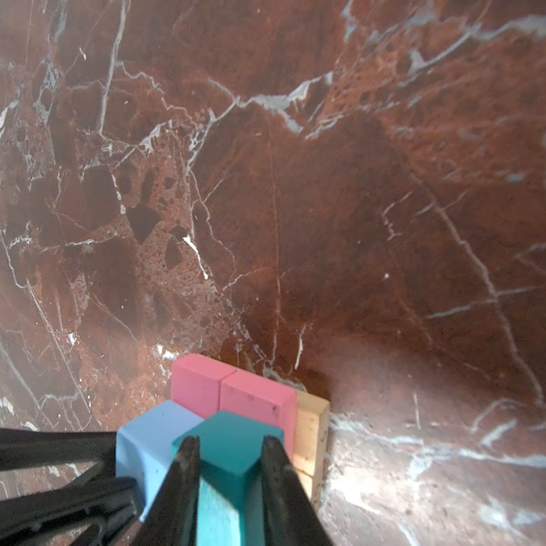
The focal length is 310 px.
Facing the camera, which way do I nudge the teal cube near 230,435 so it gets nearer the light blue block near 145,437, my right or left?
right

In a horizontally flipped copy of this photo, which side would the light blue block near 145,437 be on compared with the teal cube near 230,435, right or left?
right

